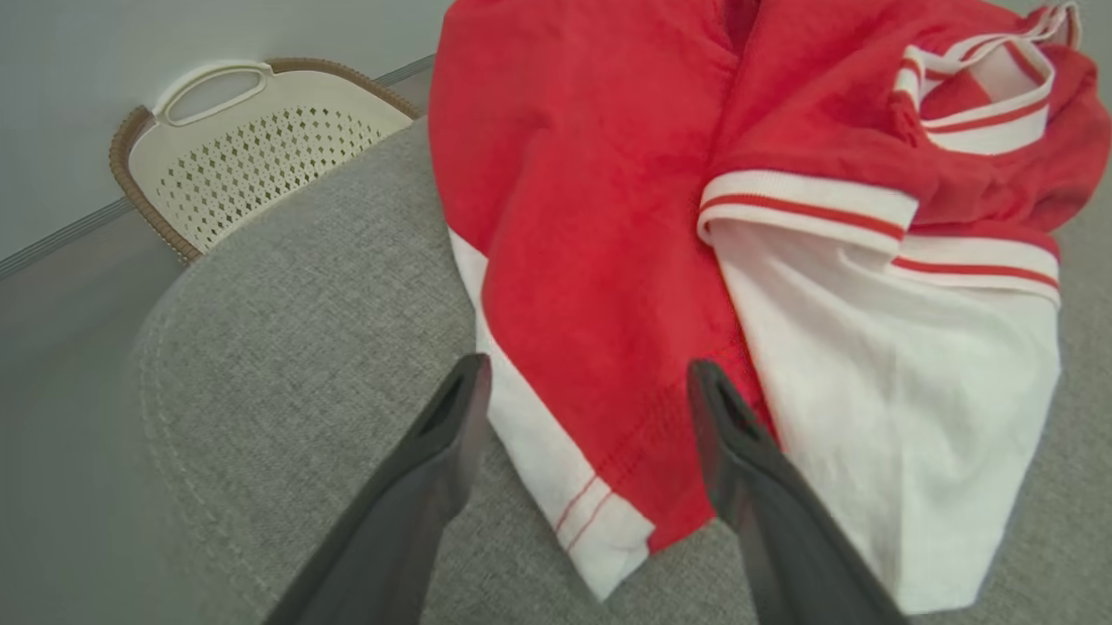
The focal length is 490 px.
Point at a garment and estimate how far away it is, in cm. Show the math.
Position in the image: (763, 185)
Opposite edges: (475, 305), (1056, 305)
Size in the image = 1056 - 475 = 581 px
Actual size ≈ 18.0 cm
Depth = focal length * actual size / size in the image = 490 * 18.0 / 581 = 15.2 cm
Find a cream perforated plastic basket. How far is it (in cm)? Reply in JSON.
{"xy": [206, 168], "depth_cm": 43.1}
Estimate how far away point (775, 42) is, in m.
0.188
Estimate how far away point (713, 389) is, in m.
0.096
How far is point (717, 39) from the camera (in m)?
0.193
